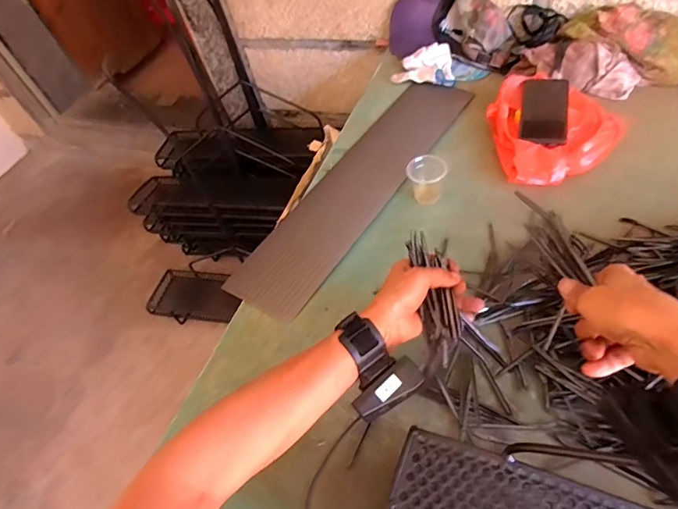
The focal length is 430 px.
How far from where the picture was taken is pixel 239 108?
1.433 meters

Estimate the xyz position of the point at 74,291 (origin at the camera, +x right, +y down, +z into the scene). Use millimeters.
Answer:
(-858, 121, 1479)

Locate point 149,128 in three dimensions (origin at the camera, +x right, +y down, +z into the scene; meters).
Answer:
(-0.721, -0.483, 1.720)

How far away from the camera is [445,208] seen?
70.6cm

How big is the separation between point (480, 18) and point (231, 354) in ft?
2.709

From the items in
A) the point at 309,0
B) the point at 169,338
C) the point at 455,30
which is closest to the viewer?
the point at 455,30

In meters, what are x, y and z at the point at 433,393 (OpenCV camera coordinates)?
(0.117, 0.169, 0.525)

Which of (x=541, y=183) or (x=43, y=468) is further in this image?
(x=43, y=468)

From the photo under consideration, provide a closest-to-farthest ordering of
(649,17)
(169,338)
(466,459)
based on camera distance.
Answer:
(466,459)
(649,17)
(169,338)

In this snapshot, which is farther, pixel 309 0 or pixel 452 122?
pixel 309 0

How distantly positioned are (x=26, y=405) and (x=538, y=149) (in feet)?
4.629

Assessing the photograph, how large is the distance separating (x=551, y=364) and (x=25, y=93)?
220.4 centimetres

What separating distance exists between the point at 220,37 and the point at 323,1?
1.220ft

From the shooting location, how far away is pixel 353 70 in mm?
1173

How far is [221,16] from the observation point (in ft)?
3.931

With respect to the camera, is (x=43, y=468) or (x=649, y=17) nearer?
(x=649, y=17)

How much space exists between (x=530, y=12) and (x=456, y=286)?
2.489 ft

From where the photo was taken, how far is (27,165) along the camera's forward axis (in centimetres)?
199.5

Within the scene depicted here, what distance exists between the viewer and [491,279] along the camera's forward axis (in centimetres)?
60.0

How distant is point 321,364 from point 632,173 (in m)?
0.589

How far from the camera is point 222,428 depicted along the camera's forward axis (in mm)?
349

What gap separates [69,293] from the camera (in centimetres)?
148.0

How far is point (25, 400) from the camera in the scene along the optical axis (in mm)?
1244
